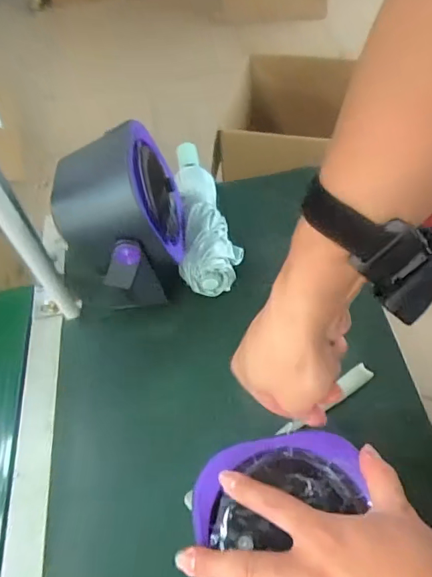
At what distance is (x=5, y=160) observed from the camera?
1799 millimetres

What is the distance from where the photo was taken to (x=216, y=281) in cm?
55.2

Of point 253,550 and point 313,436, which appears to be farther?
point 313,436

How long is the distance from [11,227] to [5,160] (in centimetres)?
157.6

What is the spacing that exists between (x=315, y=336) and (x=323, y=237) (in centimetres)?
6.5

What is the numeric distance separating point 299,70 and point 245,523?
1.484 m

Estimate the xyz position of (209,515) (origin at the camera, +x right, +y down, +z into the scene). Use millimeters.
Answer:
(-5, 173, 344)

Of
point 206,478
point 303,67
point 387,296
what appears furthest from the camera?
point 303,67

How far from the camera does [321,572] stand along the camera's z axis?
11.33 inches

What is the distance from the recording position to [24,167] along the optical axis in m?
1.865

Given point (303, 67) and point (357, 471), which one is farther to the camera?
point (303, 67)

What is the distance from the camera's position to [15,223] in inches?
17.08

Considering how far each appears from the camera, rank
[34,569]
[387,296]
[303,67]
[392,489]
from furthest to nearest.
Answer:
[303,67], [34,569], [392,489], [387,296]

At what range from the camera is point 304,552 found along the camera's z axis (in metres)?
0.297

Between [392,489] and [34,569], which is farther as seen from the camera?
[34,569]

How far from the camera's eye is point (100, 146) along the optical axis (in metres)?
0.495

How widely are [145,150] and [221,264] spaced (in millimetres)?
157

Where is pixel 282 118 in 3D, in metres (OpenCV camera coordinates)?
(0.239, -0.611, 1.619)

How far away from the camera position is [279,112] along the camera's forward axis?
1605 millimetres

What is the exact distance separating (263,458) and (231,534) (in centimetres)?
6.0

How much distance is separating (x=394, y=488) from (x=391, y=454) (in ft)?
0.473

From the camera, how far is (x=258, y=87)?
4.964 ft

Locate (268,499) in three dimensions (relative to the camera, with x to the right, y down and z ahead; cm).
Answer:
(3.8, 15.1, 32.3)
